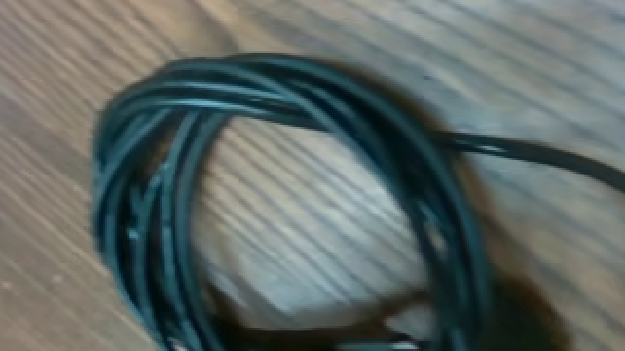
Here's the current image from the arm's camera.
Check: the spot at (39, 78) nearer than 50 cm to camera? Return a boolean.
true

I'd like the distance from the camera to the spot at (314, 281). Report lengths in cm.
approximately 20.3 cm

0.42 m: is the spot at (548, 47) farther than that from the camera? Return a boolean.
false

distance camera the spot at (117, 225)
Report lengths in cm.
approximately 20.7 cm

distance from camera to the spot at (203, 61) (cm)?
approximately 18.9 cm

